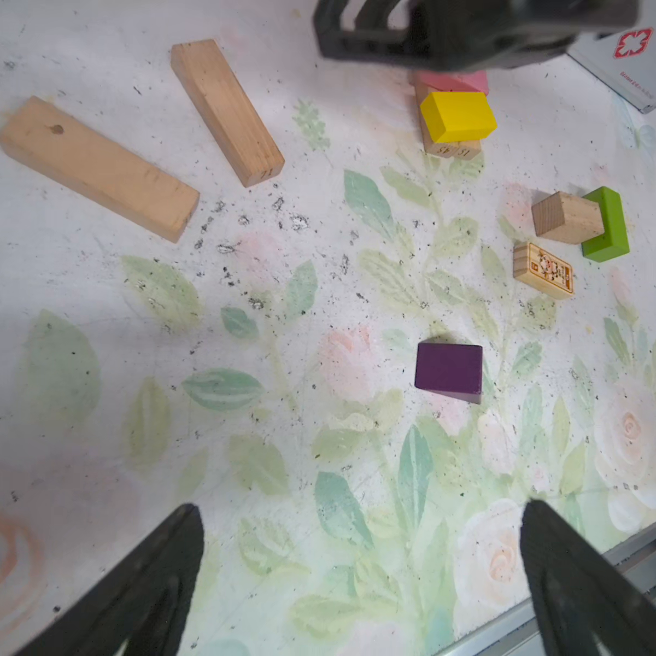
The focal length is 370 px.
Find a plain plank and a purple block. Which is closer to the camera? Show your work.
Plain plank: at (224, 110), depth ≈ 20.4 cm
Purple block: at (447, 372), depth ≈ 23.8 cm
Compare the depths: 20.4 < 23.8
Answer: plain plank
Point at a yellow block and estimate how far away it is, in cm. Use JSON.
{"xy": [457, 117], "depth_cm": 27.7}
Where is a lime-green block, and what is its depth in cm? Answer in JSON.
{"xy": [611, 224], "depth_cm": 35.5}
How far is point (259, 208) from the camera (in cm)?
21.7
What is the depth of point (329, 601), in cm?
19.0
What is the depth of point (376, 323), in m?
0.239
